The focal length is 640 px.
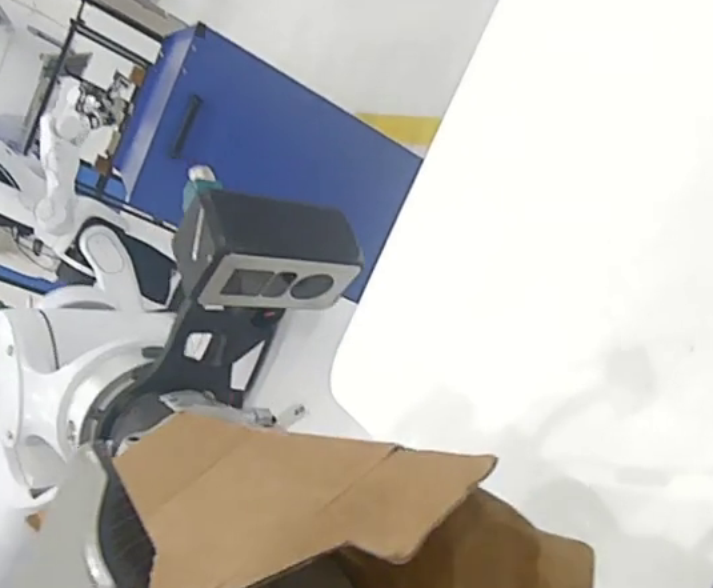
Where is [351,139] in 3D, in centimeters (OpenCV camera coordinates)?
(0.5, -37.5, 162.0)

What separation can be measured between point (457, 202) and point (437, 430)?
0.243 metres

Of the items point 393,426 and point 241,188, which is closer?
point 393,426

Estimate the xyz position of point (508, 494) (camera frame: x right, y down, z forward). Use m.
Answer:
(0.118, 0.145, 0.456)

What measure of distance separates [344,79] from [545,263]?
2695mm

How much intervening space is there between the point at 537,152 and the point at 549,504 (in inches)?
12.70

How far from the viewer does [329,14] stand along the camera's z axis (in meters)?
3.533

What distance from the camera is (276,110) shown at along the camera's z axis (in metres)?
1.529

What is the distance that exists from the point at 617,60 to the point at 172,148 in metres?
1.084

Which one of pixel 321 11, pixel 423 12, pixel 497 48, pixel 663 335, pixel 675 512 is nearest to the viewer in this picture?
pixel 675 512

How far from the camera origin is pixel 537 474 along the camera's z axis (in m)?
0.441

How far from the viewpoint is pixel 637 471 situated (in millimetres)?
378

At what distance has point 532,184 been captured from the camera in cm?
58.0

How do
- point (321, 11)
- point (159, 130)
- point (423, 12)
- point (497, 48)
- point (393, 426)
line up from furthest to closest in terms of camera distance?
1. point (321, 11)
2. point (423, 12)
3. point (159, 130)
4. point (497, 48)
5. point (393, 426)

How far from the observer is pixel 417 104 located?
92.69 inches

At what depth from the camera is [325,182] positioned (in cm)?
160.7

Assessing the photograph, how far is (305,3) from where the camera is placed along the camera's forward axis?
13.177 feet

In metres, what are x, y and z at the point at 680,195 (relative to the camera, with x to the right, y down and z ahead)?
(0.228, -0.071, 0.441)

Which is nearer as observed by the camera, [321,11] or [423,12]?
[423,12]

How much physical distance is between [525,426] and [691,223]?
7.10 inches

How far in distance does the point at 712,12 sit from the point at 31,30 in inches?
269.02

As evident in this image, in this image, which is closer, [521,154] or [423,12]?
[521,154]

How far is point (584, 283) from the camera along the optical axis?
0.481 meters
